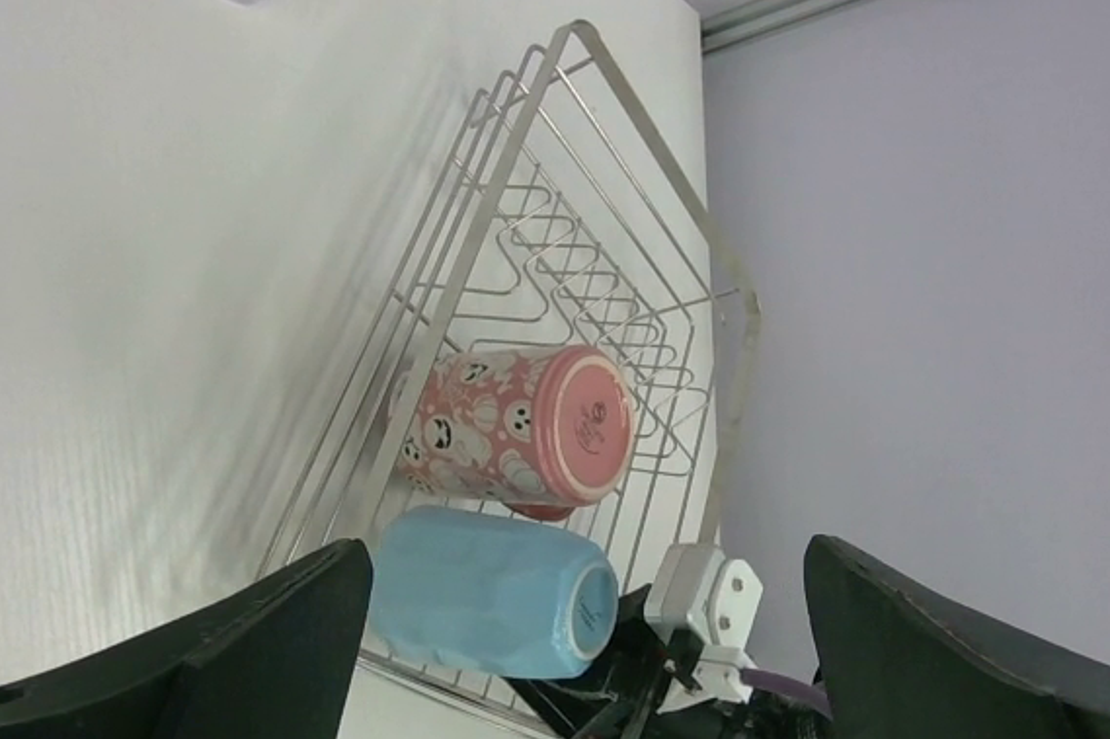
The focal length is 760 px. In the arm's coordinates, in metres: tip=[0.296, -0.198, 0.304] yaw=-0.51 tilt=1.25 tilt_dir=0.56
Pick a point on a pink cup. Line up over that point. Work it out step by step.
Pink cup: at (533, 424)
Going straight down, the gripper lands at: (32, 552)
Gap right in the picture ~ 0.164 m
Gap up in the picture ~ 0.062 m
Picture right, in the arm's axes = (cos(yaw), sin(yaw)) = (cos(-0.51), sin(-0.51)) = (0.873, -0.488)
Picture up, in the arm's axes = (-sin(yaw), cos(yaw)) = (0.488, 0.873)
Move = gap right * picture right + gap up * picture up = 0.164 * (0.873, -0.488) + 0.062 * (0.488, 0.873) = (0.173, -0.026) m
Target = tip + move = (0.296, -0.198) + (0.173, -0.026) = (0.469, -0.224) m
Distance to move = sqrt(0.173**2 + (-0.026)**2) = 0.175 m
Lined up already (within 0.02 m)? 0.175 >= 0.02, so no
